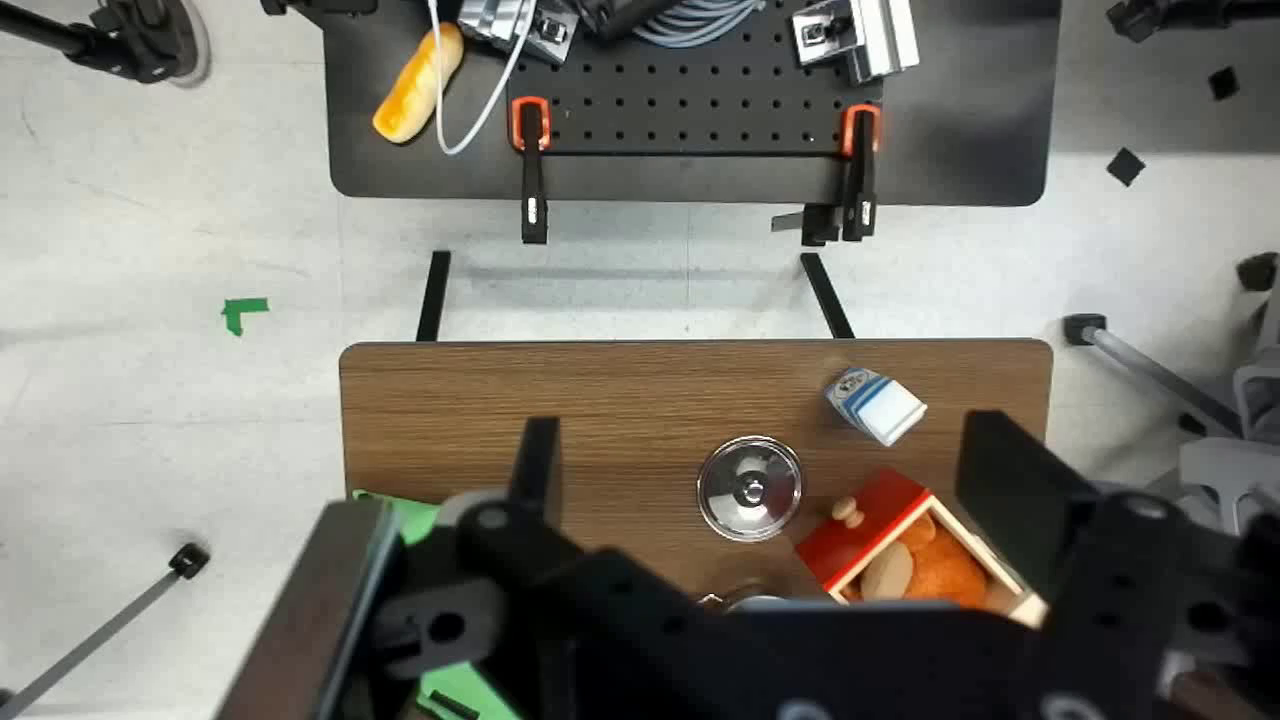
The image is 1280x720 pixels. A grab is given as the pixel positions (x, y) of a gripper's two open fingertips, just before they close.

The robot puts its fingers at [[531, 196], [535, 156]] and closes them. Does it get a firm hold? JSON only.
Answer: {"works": false, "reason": "too_narrow"}

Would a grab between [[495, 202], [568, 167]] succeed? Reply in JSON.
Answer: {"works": true}

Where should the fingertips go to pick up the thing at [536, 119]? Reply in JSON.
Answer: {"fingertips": [[511, 170], [554, 171]]}

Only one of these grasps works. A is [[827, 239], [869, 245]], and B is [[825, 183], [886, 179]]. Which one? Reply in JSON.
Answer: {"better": "B", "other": "off_balance"}

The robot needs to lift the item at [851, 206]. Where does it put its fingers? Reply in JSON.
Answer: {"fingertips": [[835, 171], [877, 175]]}

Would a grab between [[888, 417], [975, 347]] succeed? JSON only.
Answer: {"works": false, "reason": "finger_hits_object"}

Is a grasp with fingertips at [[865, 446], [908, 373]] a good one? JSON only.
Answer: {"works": true}

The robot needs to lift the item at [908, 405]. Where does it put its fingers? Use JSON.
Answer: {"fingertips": [[833, 438], [919, 367]]}

